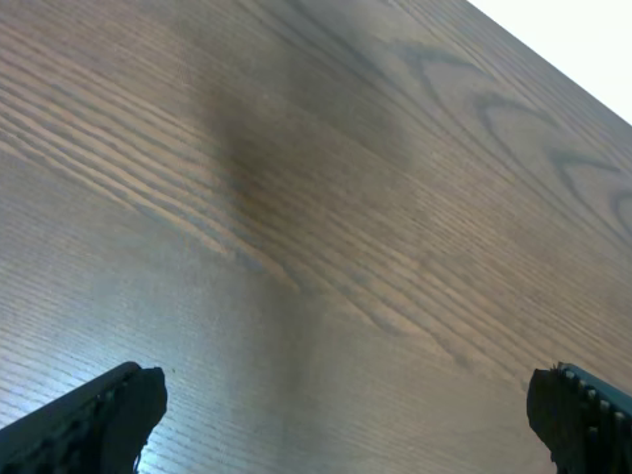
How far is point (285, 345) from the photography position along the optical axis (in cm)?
34.6

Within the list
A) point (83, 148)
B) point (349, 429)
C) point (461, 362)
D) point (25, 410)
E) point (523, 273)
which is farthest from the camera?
point (523, 273)

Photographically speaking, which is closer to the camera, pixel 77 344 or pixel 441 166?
pixel 77 344

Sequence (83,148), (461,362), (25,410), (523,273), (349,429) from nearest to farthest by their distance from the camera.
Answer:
(25,410) < (83,148) < (349,429) < (461,362) < (523,273)

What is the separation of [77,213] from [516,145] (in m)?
0.41

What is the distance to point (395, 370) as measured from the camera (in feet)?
1.21

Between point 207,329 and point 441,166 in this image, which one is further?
point 441,166

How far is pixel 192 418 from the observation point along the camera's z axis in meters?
0.32

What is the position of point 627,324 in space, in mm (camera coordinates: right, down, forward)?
(348, 98, 448)

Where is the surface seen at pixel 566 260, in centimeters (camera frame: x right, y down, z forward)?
(26.8, 2.4, 43.5)

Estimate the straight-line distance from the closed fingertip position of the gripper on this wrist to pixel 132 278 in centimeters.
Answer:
26.8

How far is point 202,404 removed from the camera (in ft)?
1.07

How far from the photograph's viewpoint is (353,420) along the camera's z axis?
35.4 centimetres

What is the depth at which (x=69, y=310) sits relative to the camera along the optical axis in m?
0.31

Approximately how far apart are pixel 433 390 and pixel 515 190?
218 mm

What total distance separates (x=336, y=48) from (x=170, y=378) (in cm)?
31.2

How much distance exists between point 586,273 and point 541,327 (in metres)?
0.09

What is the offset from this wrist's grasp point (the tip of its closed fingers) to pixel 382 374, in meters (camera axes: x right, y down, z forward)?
(0.051, 0.085, 0.270)

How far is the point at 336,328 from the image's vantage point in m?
0.36

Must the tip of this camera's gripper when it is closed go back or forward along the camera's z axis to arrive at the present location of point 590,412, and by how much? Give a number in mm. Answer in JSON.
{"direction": "back", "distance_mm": 17}

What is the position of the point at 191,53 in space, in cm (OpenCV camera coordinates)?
(-10.0, -14.9, 35.4)

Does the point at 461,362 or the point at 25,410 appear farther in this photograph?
the point at 461,362

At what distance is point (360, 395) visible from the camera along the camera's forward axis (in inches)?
14.09

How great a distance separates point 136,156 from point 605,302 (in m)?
0.48

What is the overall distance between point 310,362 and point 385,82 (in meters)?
0.26

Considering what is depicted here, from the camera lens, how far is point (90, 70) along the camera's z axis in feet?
1.09

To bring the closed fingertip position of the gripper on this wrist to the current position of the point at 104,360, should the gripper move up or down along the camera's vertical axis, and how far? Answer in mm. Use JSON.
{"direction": "down", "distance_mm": 53}
